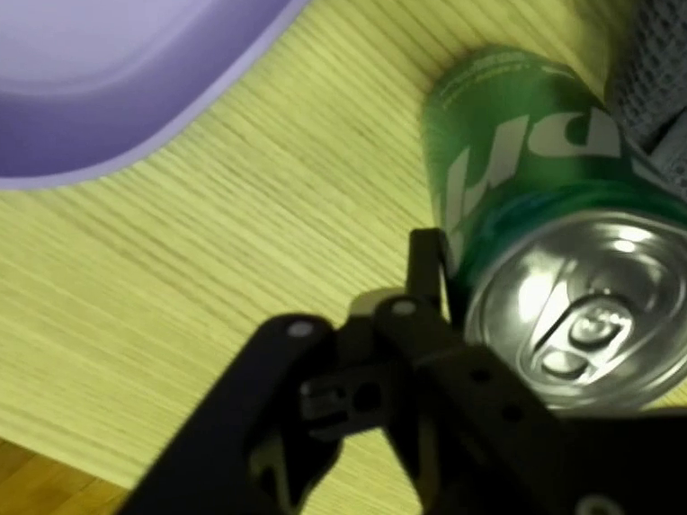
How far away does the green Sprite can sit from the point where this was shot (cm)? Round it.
13

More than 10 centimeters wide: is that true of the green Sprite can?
no

